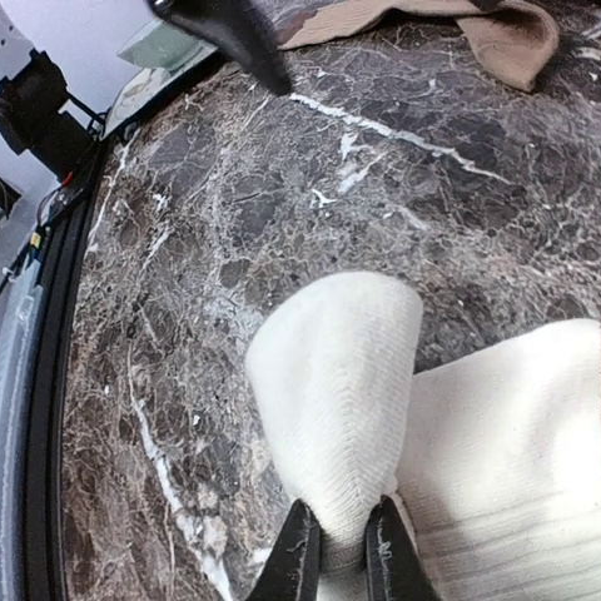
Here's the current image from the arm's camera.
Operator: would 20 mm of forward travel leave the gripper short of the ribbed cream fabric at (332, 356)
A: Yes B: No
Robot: B
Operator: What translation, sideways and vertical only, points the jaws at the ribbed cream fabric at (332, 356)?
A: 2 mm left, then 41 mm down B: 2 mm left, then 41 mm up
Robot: B
